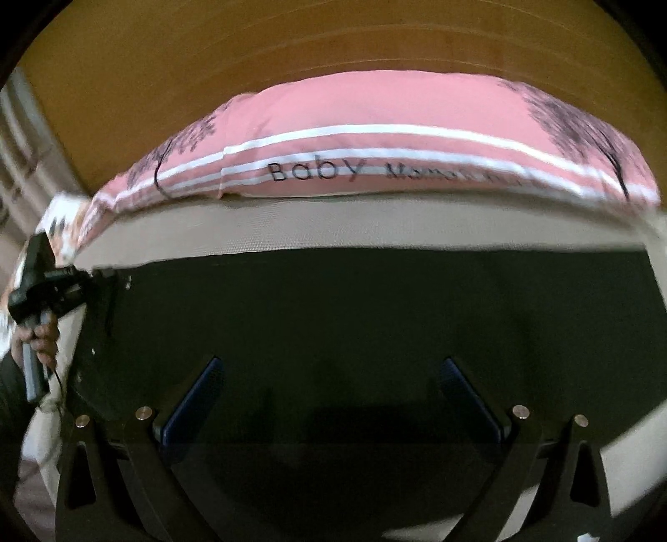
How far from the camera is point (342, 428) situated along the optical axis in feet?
0.476

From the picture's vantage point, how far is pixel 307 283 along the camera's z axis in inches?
8.05

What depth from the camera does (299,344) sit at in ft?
0.588

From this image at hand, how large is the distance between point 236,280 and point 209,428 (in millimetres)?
130

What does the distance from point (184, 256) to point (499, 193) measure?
0.354m

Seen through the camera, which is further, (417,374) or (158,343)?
(158,343)

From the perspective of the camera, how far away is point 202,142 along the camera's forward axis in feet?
0.799

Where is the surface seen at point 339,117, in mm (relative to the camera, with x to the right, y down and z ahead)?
(6, -150, 199)

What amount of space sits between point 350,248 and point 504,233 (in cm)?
14.5

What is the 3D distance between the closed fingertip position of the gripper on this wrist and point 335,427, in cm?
5.7

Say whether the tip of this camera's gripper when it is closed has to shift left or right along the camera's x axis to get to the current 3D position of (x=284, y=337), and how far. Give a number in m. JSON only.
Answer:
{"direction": "left", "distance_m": 0.037}

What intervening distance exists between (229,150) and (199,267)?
0.128 metres

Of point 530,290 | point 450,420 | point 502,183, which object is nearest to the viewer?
point 450,420

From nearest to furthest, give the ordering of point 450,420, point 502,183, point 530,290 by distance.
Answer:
point 450,420 → point 530,290 → point 502,183

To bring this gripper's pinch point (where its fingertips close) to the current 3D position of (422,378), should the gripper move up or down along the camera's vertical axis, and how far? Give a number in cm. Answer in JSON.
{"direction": "down", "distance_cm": 2.4}

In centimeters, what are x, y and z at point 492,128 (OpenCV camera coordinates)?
(14.2, -13.8, 16.7)

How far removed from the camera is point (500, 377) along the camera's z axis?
13.8cm

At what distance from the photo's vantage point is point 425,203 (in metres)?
0.230

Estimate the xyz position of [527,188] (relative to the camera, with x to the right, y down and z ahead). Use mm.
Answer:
(183, -89, 180)

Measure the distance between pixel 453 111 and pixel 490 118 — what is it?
0.037 meters

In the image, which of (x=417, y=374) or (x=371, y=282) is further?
(x=371, y=282)

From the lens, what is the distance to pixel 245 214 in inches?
10.81

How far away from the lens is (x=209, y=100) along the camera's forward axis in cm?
35.4

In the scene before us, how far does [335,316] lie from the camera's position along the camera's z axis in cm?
18.5

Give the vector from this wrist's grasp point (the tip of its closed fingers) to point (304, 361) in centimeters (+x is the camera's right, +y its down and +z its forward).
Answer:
(-2.1, 1.8, 4.3)

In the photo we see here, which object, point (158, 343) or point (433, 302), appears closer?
point (433, 302)

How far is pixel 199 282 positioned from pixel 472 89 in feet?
1.107
